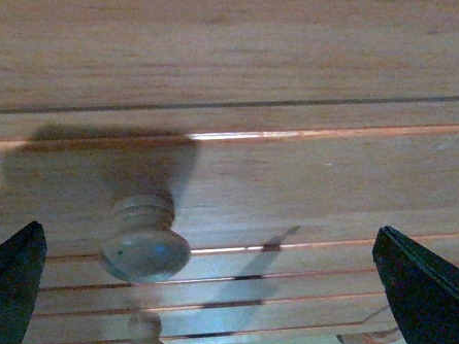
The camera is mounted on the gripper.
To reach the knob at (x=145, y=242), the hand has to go left.
